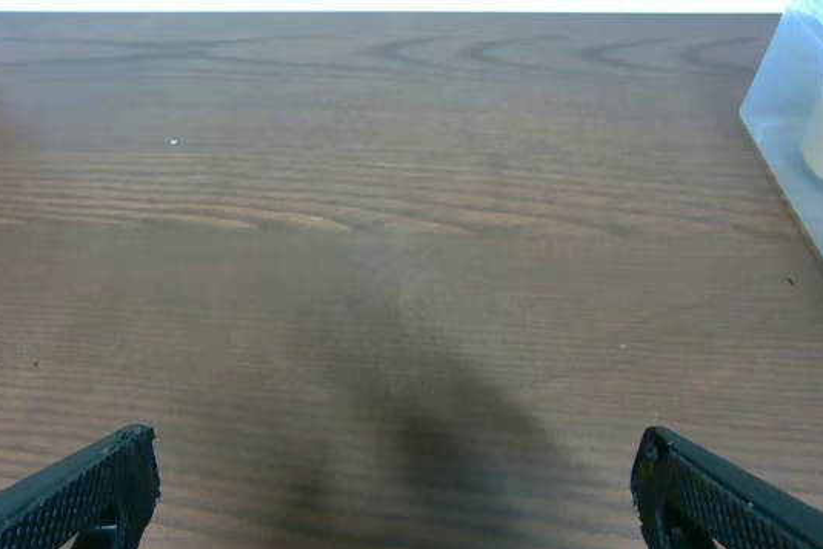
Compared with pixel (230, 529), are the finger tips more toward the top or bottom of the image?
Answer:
top
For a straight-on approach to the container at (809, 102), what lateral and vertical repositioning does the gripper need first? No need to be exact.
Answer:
11 inches to the right; 1 inch up
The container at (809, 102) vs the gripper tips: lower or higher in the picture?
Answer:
higher
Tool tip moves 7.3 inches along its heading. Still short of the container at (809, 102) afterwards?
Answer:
yes
